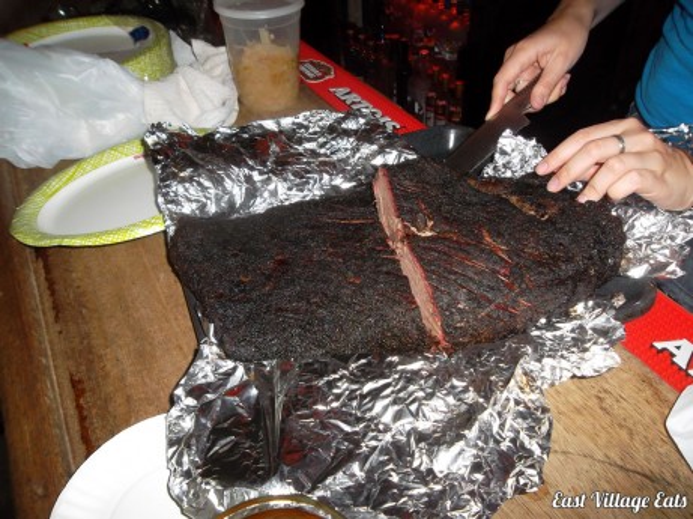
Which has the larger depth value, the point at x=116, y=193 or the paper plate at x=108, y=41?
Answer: I'd go with the paper plate at x=108, y=41.
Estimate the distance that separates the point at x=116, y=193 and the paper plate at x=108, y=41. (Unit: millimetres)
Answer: Best guess: 326 mm.
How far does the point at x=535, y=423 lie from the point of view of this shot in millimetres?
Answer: Maybe 459 mm.
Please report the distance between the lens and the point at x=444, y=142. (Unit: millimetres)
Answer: I'd say 658 mm.
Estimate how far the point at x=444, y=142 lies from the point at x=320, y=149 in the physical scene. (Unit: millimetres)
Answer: Around 125 mm.
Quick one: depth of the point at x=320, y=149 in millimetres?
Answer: Looks like 636 mm.
